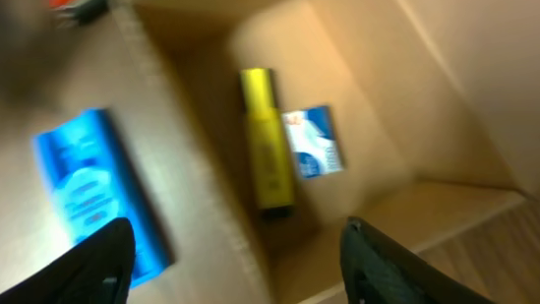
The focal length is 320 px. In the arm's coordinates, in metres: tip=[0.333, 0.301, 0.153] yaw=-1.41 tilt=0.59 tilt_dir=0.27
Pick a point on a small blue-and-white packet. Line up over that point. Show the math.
Small blue-and-white packet: pixel (315, 142)
Where the gripper would land: (251, 200)
Gap right in the image: about 0.049 m
Gap up in the image: about 0.045 m
Image right, in the arm's axes = (cos(yaw), sin(yaw)) = (cos(-1.41), sin(-1.41)) = (0.160, -0.987)
Image up, in the arm's axes = (-sin(yaw), cos(yaw)) = (0.987, 0.160)
Move = gap right * image right + gap up * image up = 0.049 * (0.160, -0.987) + 0.045 * (0.987, 0.160) = (0.052, -0.041) m
Goal = tip + move = (0.333, 0.301) + (0.052, -0.041) = (0.385, 0.260) m
Length of the move = sqrt(0.052^2 + (-0.041)^2) = 0.066 m
Lined up before the move (within 0.02 m)? 0.066 >= 0.02, so no
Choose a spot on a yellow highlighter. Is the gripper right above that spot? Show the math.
Yellow highlighter: pixel (266, 142)
Where the gripper would land: (251, 200)
Gap right in the image: about 0.012 m
Gap up in the image: about 0.045 m
Image right, in the arm's axes = (cos(yaw), sin(yaw)) = (cos(-1.41), sin(-1.41)) = (0.160, -0.987)
Image up, in the arm's axes = (-sin(yaw), cos(yaw)) = (0.987, 0.160)
Move = gap right * image right + gap up * image up = 0.012 * (0.160, -0.987) + 0.045 * (0.987, 0.160) = (0.046, -0.005) m
Goal = tip + move = (0.333, 0.301) + (0.046, -0.005) = (0.379, 0.296) m
Length of the move = sqrt(0.046^2 + (-0.005)^2) = 0.046 m
Lined up (within 0.02 m)? 0.046 >= 0.02, so no
